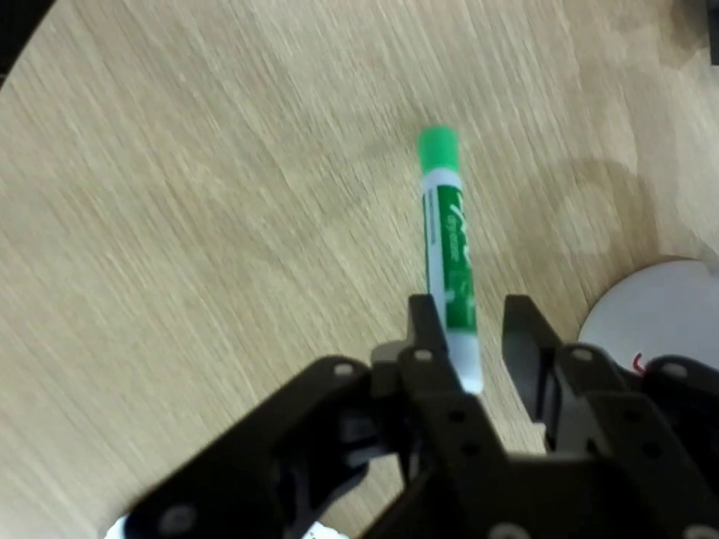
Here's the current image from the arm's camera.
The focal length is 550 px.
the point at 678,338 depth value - 21.4 cm.
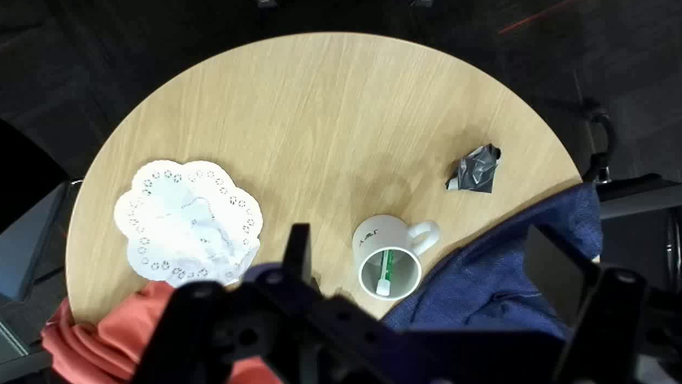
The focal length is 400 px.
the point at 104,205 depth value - 62.7 cm.
